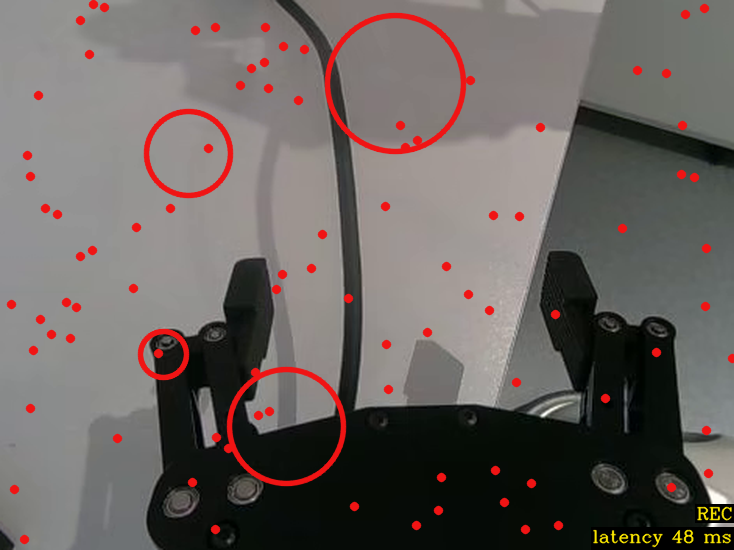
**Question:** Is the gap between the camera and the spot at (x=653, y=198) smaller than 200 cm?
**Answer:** Yes.

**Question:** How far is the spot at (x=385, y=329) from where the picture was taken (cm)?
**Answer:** 26.8

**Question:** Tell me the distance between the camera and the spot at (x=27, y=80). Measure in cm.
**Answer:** 30.3

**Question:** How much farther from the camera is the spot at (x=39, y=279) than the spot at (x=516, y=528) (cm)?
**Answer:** 16.0

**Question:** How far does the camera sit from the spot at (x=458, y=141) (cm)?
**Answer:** 30.8

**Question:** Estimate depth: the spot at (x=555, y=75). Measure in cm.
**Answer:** 33.4

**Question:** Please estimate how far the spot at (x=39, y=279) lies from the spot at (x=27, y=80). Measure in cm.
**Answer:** 11.3

